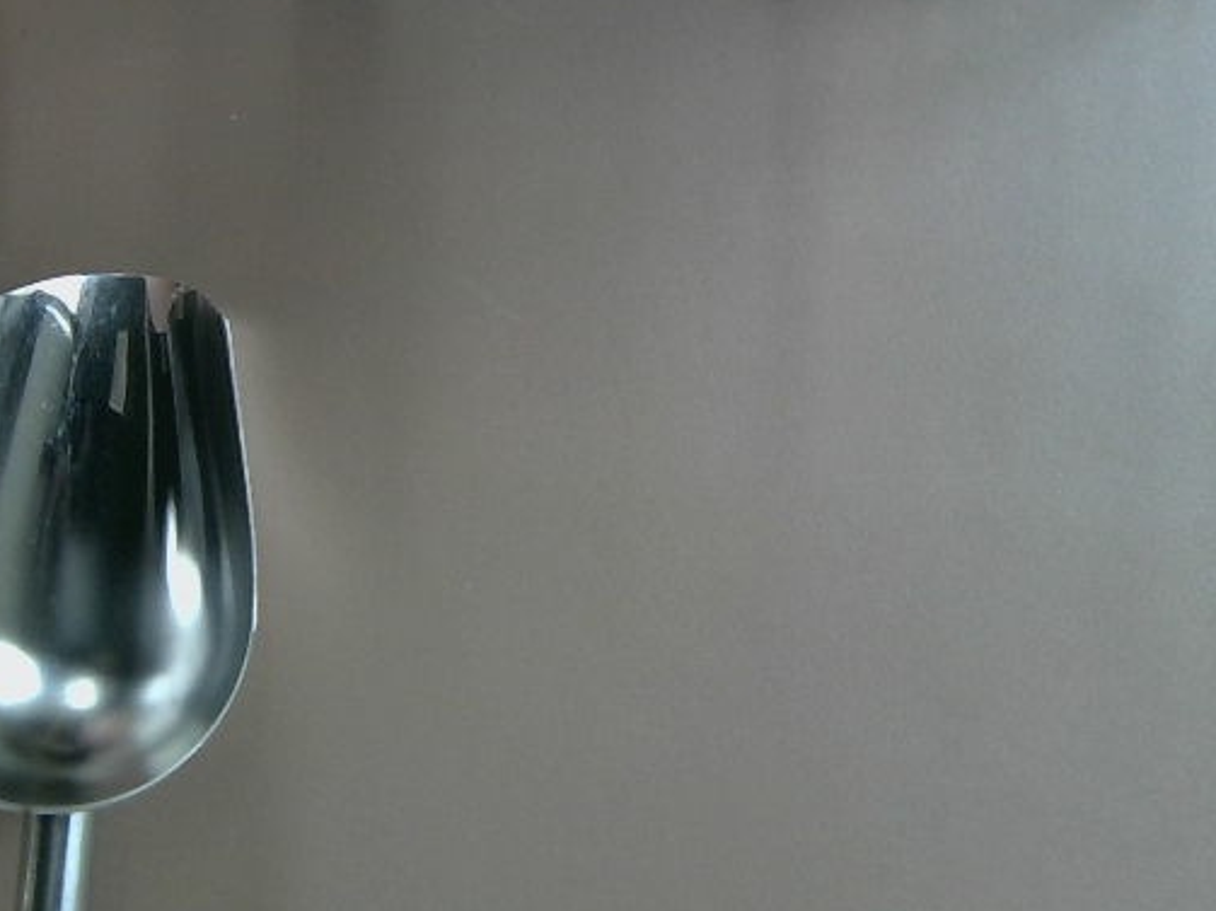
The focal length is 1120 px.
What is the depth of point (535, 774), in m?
0.345
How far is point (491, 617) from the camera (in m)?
0.345
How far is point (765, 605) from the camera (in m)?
0.353
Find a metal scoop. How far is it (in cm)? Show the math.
Position in the image: (71, 605)
Endpoints: (12, 807), (166, 284)
Size in pixels = sqrt((166 - 12)^2 + (807 - 284)^2) = 545 px
Actual size ≈ 14.7 cm
Distance from the camera = focal length * actual size / size in pixels = 1120 * 14.7 / 545 = 30.2 cm
